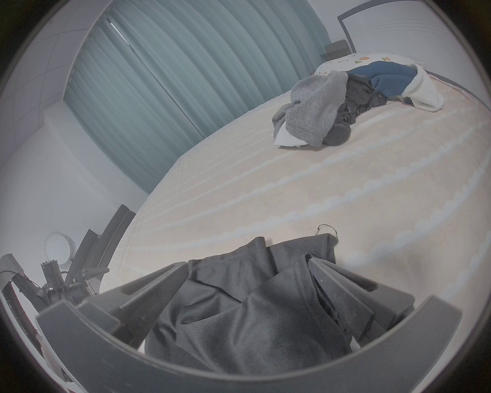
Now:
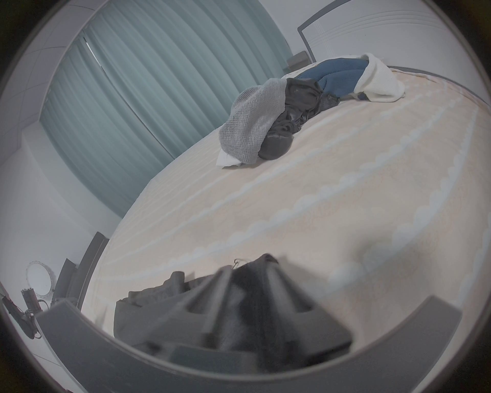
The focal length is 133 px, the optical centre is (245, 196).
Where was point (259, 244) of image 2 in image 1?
[337, 214]
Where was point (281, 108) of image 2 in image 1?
[343, 100]
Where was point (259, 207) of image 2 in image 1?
[333, 184]
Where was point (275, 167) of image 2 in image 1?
[340, 153]
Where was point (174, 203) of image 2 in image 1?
[225, 177]
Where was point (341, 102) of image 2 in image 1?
[388, 102]
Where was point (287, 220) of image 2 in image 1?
[360, 197]
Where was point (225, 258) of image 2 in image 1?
[306, 225]
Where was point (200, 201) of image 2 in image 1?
[261, 176]
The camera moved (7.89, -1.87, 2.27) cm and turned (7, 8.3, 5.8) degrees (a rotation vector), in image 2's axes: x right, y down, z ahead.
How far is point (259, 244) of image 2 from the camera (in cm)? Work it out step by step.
In image 1: (337, 214)
Lens distortion: too large to triangulate
Depth ≈ 12.6 cm
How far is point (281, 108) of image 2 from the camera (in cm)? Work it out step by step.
In image 1: (343, 100)
Lens distortion: too large to triangulate
Depth ≈ 22.4 cm
